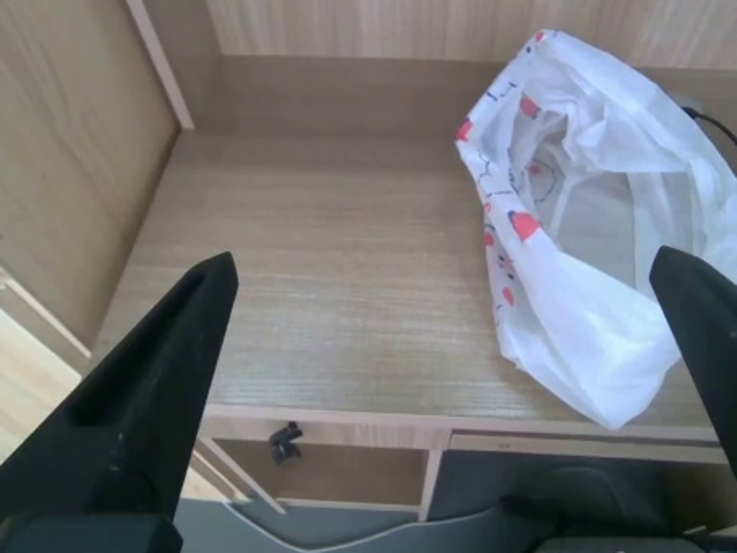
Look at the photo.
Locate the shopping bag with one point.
column 585, row 234
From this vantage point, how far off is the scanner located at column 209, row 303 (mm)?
I can't tell, because I don't see any scanner.
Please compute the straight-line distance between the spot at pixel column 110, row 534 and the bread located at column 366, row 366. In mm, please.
I can't find the bread in this picture.
